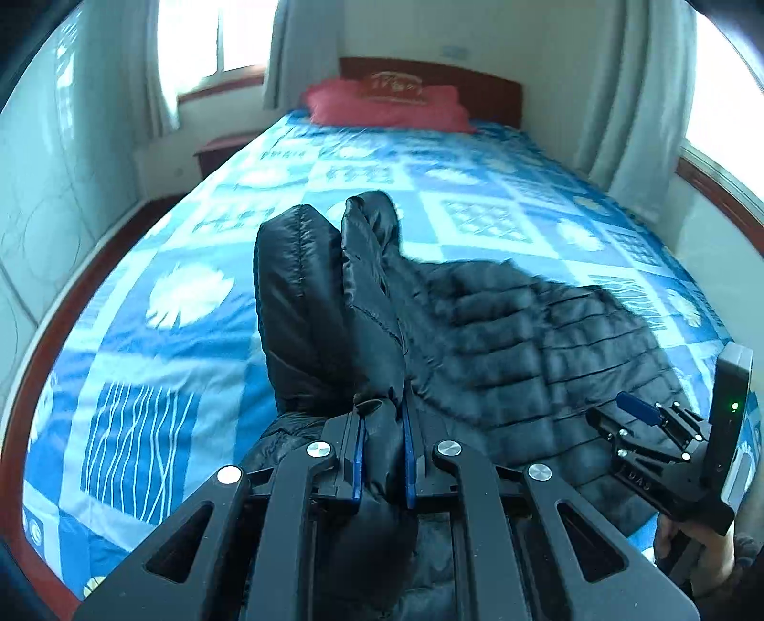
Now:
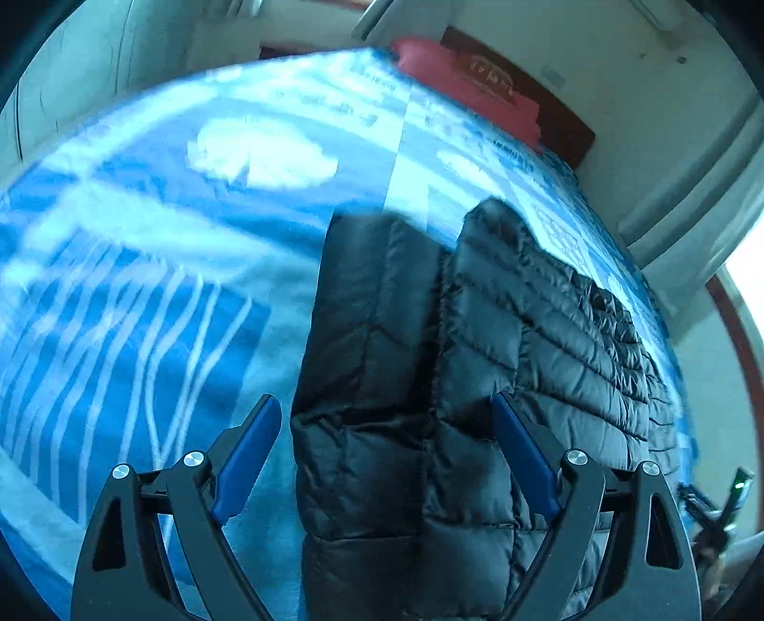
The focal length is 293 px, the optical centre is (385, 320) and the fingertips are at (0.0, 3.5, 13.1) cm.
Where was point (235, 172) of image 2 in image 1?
[173, 320]
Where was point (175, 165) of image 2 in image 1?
[141, 327]
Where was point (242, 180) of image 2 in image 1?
[177, 324]
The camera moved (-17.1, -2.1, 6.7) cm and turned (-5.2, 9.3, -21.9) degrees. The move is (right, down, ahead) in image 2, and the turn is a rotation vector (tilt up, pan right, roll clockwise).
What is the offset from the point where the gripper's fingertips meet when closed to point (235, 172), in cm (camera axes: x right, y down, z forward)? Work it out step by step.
Match in image 1: (173, 320)
Lens distortion: too large to triangulate
Depth by eye ≈ 17.9 cm
Right of the camera ≈ -11.3 cm
Down from the camera ≈ -11.2 cm
Offset = (right, down, depth) − fingertips = (-11.3, -11.2, 17.9) − (0.0, 3.5, 13.1) = (-11.3, -14.7, 4.8) cm
If I closed now, would that point be between the fingertips? no
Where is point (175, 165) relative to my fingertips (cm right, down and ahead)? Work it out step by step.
Match in image 1: (141, 327)
Lens distortion: too large to triangulate
Depth by eye ≈ 15.6 cm
Right of the camera ≈ -15.9 cm
Down from the camera ≈ -11.7 cm
Offset = (right, down, depth) − fingertips = (-15.9, -11.7, 15.6) − (0.0, 3.5, 13.1) = (-15.9, -15.2, 2.5) cm
If I closed now, would that point be between the fingertips? no
